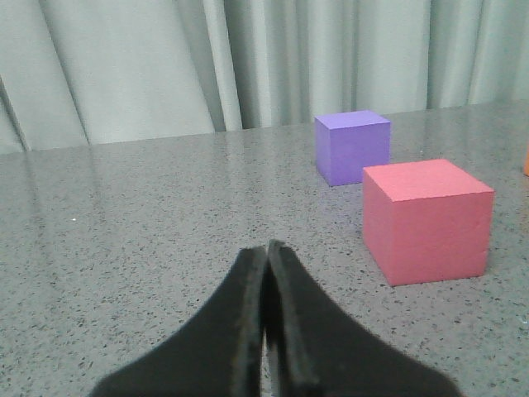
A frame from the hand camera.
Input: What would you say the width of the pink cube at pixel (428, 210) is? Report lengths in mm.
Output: 80 millimeters
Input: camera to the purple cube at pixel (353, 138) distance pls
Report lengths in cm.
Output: 39.0 centimeters
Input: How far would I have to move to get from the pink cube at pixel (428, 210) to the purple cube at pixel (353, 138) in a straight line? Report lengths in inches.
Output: 6.5 inches
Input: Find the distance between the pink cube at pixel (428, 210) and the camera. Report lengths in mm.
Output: 235 millimeters
